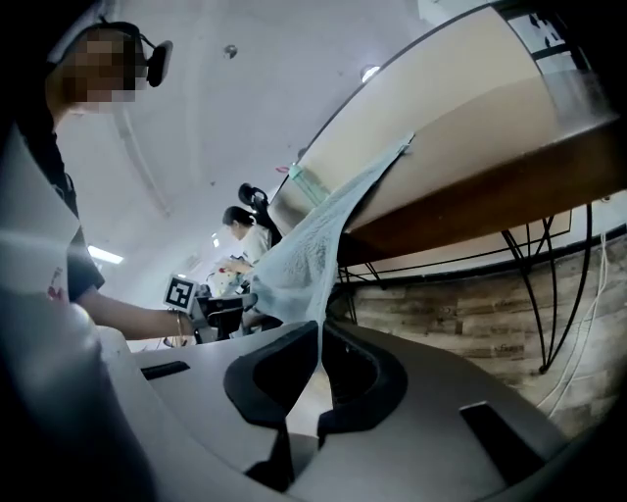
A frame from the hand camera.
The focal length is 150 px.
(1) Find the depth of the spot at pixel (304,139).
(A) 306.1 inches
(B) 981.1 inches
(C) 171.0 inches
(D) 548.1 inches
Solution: C
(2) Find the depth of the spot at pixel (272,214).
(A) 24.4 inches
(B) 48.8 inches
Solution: B
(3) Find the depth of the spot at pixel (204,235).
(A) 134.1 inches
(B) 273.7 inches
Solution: A
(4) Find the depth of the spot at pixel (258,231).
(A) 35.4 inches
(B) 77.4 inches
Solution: A
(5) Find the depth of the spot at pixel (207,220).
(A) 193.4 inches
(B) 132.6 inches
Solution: B
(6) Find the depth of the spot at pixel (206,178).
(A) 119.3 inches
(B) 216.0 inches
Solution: A
